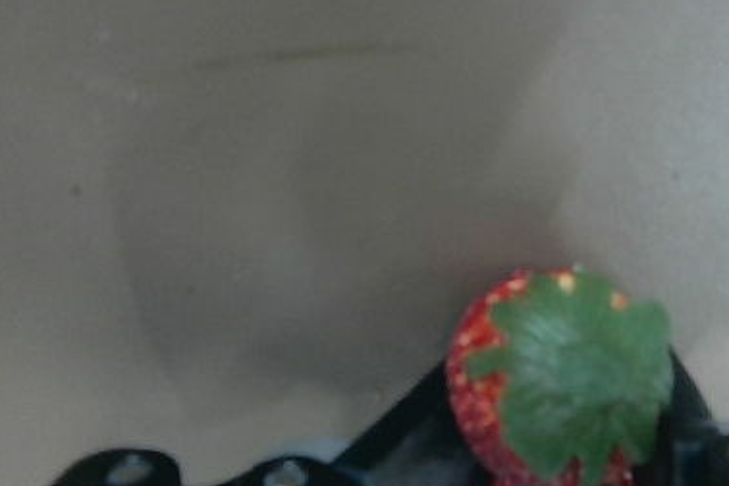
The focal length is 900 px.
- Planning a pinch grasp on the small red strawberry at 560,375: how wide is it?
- 31 mm.
